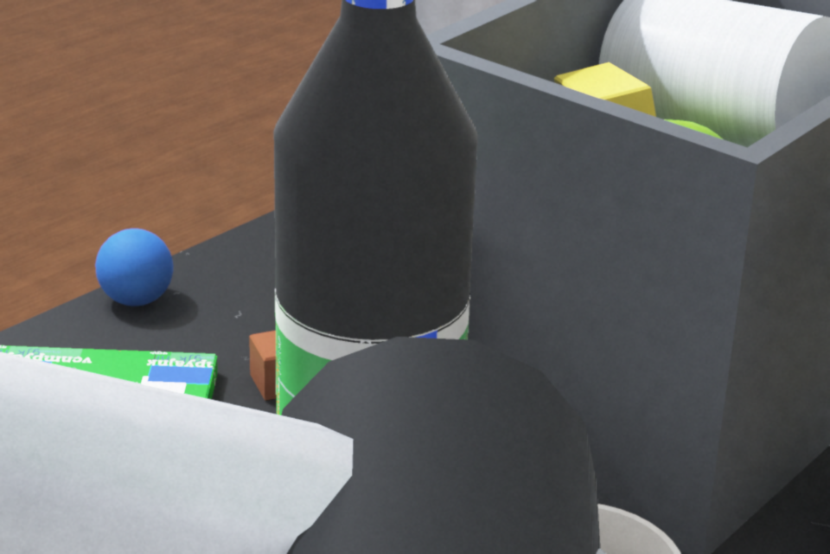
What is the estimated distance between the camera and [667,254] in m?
0.834

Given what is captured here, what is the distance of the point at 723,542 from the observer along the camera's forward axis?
0.905m

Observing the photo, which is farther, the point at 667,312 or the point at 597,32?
the point at 597,32

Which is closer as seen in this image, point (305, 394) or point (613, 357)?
point (305, 394)

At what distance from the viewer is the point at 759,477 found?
91.5cm

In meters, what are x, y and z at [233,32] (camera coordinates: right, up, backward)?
(-0.404, 0.544, -3.978)

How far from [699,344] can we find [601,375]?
0.065m

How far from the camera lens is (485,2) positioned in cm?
288.1

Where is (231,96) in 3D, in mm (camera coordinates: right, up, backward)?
(-378, 371, -3676)

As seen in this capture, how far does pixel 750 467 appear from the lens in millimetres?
900

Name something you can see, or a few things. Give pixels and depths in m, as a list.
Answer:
- ball (134, 267): 1.062 m

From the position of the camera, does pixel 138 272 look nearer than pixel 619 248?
No

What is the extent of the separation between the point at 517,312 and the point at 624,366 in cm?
6.6

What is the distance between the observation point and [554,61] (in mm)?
984

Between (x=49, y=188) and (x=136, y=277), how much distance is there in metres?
2.294

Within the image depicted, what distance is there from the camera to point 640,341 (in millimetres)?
864

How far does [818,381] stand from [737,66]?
0.172 m

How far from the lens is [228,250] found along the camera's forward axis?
1.155m
